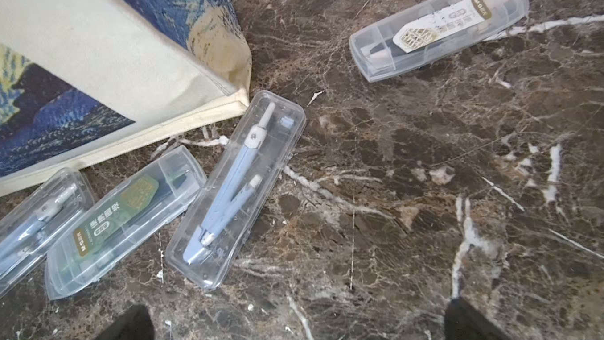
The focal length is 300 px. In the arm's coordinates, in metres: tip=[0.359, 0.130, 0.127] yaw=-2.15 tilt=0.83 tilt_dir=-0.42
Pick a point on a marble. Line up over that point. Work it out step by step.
Marble: at (516, 178)
Spot straight below the gripper: (326, 292)
Offset right in the picture ≈ 0.131 m
Offset up in the picture ≈ 0.069 m
Picture right, in the arm's axes = (cos(yaw), sin(yaw)) = (cos(-2.15), sin(-2.15)) = (-0.547, -0.837)
Picture up, in the arm's axes = (-sin(yaw), cos(yaw)) = (0.837, -0.547)
Move = offset right × picture right + offset up × picture up = 0.131 × (-0.547, -0.837) + 0.069 × (0.837, -0.547) = (-0.014, -0.147) m
New position = tip + move = (0.359, 0.130) + (-0.014, -0.147) = (0.345, -0.017) m
Distance to move = √((-0.014)² + (-0.147)²) = 0.148 m
Lined up before the move (within 0.02 m)? 0.148 ≥ 0.02, so no
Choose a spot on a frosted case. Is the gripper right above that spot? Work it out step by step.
Frosted case: at (210, 235)
Spot straight below the gripper: (326, 292)
Offset right in the picture ≈ -0.080 m
Offset up in the picture ≈ 0.033 m
Picture right, in the arm's axes = (cos(yaw), sin(yaw)) = (cos(-2.15), sin(-2.15)) = (-0.547, -0.837)
Picture up, in the arm's axes = (-sin(yaw), cos(yaw)) = (0.837, -0.547)
Move = offset right × picture right + offset up × picture up = -0.080 × (-0.547, -0.837) + 0.033 × (0.837, -0.547) = (0.071, 0.049) m
New position = tip + move = (0.359, 0.130) + (0.071, 0.049) = (0.430, 0.179) m
Distance to move = √(0.071² + 0.049²) = 0.086 m
Lined up (within 0.02 m)? 0.086 ≥ 0.02, so no
